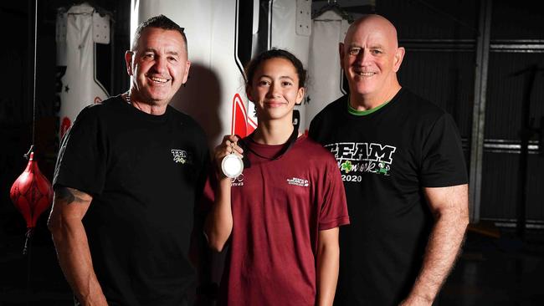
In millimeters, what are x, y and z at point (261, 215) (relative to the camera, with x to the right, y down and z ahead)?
(-37, 220, 1790)

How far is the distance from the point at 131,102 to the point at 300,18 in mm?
2400

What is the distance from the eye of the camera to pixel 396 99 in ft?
6.64

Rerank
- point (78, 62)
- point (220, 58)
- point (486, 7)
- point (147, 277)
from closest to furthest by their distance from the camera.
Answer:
point (147, 277)
point (220, 58)
point (78, 62)
point (486, 7)

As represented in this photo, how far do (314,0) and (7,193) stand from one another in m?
7.41

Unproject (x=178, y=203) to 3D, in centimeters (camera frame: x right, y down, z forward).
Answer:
(-33, 18, 178)

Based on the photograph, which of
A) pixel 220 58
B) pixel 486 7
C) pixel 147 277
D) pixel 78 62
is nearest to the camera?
pixel 147 277

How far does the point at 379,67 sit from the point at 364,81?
81 mm

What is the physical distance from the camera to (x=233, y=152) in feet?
5.39

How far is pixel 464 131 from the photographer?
9.95 meters

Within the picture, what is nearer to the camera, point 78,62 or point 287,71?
point 287,71

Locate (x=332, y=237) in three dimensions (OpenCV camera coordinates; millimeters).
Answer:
(216, 300, 1813)

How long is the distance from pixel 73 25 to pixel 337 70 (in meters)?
3.12

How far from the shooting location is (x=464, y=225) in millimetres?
1938

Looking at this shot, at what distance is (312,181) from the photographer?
180 cm

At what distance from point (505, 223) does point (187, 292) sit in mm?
9376

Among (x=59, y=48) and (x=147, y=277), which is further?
(x=59, y=48)

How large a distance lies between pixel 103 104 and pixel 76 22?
14.7 feet

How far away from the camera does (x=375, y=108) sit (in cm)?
202

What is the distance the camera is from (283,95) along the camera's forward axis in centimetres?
182

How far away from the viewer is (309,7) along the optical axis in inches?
159

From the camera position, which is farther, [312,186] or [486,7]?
[486,7]

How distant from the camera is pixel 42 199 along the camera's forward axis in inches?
137
